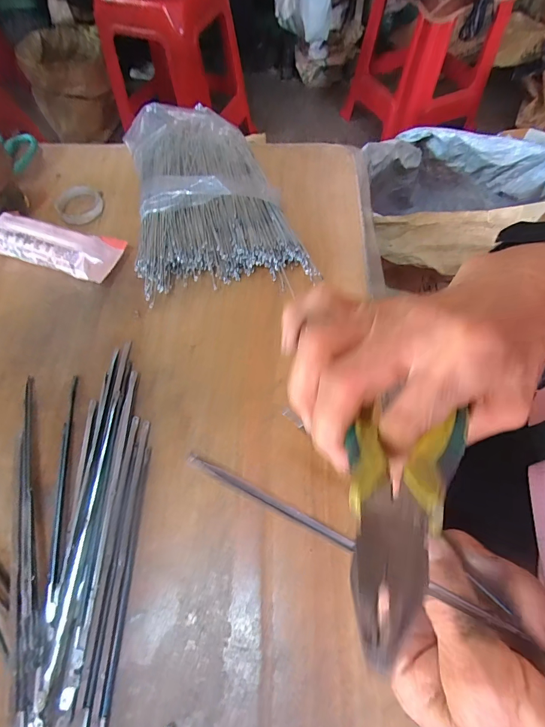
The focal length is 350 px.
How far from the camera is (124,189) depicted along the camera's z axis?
14.79 inches

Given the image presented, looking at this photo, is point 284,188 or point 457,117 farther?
point 457,117

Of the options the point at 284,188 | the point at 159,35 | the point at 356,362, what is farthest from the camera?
the point at 159,35

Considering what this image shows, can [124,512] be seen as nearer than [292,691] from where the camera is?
No

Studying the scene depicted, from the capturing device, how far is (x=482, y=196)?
1.986 ft

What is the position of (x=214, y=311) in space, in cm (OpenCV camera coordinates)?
(-5.1, -4.6, 30.6)

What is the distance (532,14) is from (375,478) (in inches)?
93.46

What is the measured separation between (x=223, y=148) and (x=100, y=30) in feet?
3.665

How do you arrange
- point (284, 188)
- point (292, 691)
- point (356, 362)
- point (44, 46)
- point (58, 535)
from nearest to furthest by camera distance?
point (356, 362) → point (292, 691) → point (58, 535) → point (284, 188) → point (44, 46)

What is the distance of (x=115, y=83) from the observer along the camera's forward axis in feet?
3.690

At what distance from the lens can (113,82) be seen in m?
1.142

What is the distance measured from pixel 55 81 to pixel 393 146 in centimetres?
131.8

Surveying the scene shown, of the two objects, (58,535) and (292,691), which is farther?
(58,535)

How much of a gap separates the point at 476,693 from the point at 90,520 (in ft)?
0.726

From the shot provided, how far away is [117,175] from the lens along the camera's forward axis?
0.383 m

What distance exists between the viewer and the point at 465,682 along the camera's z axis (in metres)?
0.130

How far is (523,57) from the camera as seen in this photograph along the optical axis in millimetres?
1380

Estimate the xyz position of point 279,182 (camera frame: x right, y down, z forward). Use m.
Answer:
(0.007, -0.190, 0.364)

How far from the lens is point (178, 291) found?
316 millimetres

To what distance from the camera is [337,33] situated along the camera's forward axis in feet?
5.094

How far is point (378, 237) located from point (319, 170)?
119 mm

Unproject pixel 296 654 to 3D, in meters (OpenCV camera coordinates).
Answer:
(0.014, 0.167, 0.198)

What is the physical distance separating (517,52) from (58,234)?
209.0cm
